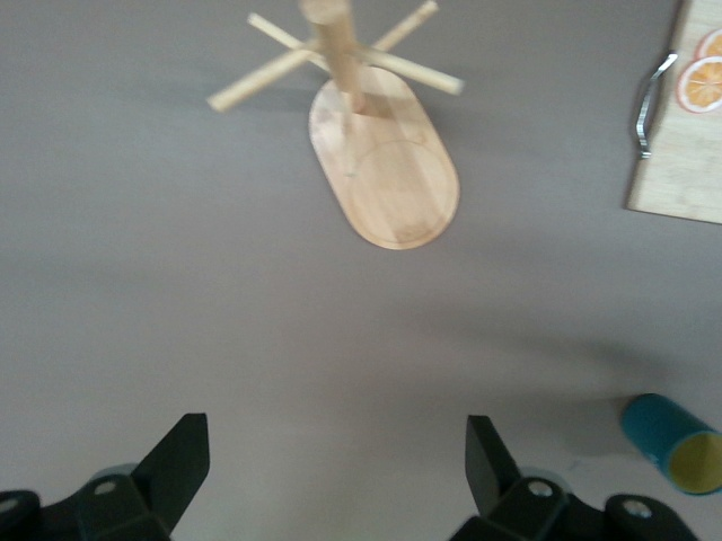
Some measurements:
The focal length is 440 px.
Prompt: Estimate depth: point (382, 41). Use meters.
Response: Roughly 0.36 m.

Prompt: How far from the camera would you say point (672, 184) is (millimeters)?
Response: About 507 mm.

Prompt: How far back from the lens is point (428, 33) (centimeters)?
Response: Approximately 50 cm.

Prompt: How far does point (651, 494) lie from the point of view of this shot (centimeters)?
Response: Looks like 61 cm.

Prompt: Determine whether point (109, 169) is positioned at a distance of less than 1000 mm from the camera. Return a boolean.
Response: True

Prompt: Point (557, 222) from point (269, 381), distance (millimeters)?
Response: 422 mm

